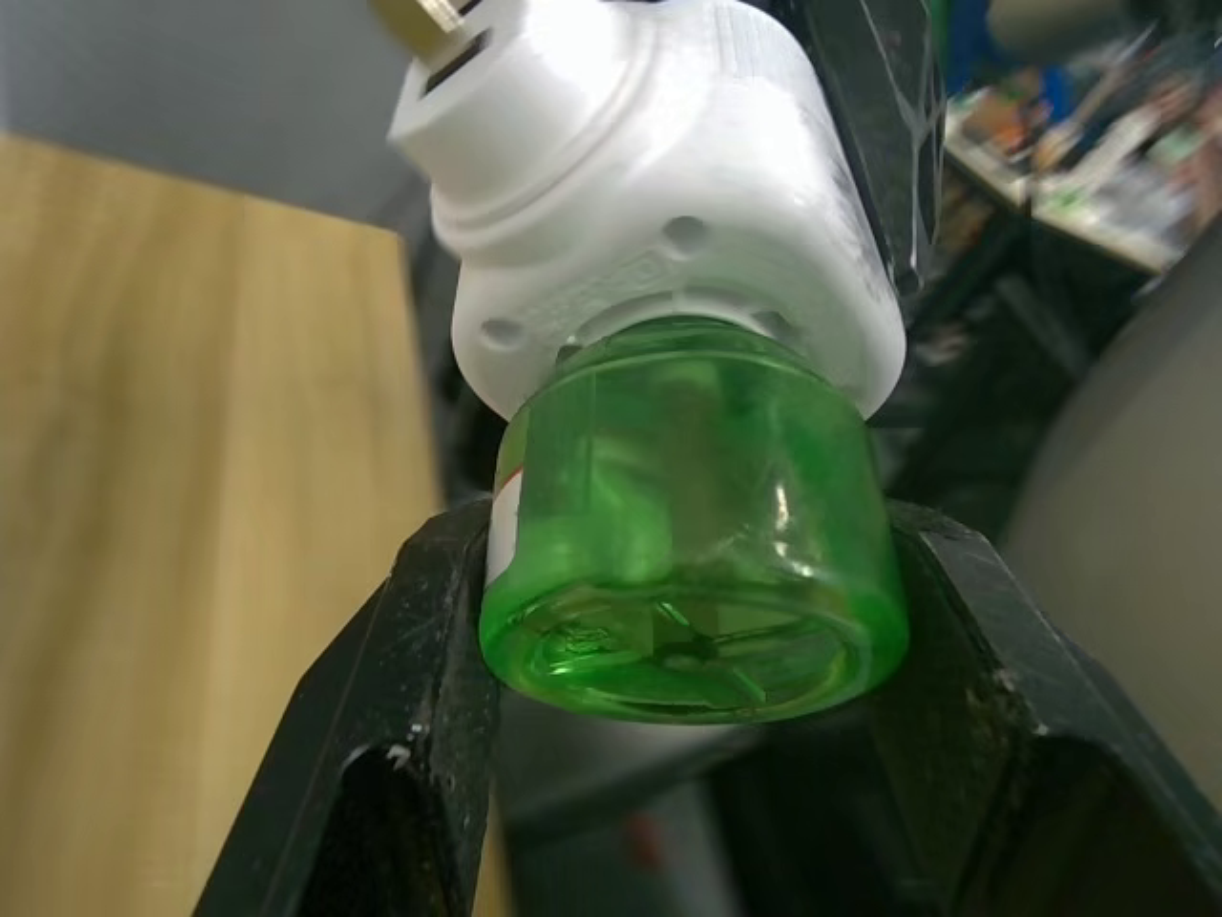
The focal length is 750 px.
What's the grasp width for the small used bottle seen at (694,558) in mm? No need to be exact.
About 38 millimeters across.
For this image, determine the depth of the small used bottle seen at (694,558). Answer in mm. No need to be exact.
That's 62 millimeters.
